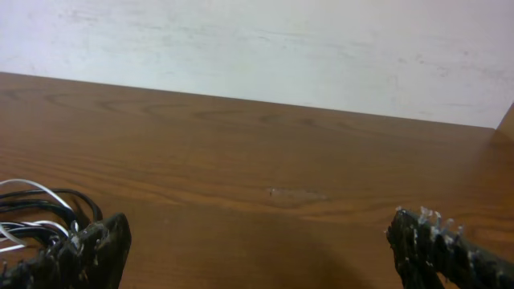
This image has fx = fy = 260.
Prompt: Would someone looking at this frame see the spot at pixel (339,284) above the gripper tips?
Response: no

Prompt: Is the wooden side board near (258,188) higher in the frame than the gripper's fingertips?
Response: yes

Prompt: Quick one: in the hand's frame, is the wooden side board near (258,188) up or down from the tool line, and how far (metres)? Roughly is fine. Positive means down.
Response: 0.13

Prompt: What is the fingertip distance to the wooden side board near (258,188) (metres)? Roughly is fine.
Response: 0.27

